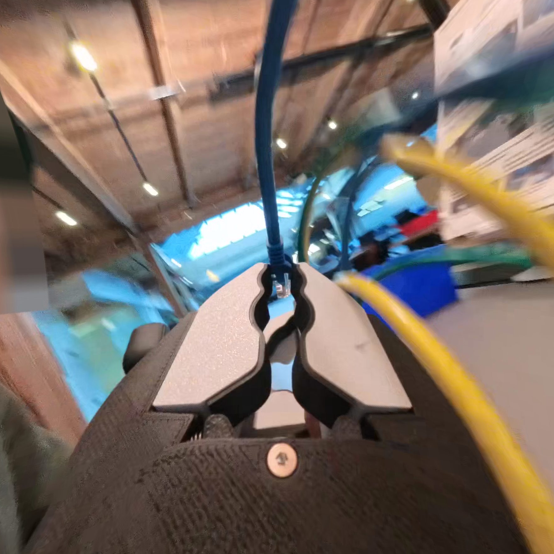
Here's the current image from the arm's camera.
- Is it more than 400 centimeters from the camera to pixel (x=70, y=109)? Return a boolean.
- False
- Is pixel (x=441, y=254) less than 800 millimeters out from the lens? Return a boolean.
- True
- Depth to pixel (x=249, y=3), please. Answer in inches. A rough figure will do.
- ~101 inches.
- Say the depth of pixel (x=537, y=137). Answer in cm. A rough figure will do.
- ~32 centimeters.
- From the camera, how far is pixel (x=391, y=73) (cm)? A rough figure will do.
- ~440 centimeters.
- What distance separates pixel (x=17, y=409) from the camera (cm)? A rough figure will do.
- ~29 centimeters.
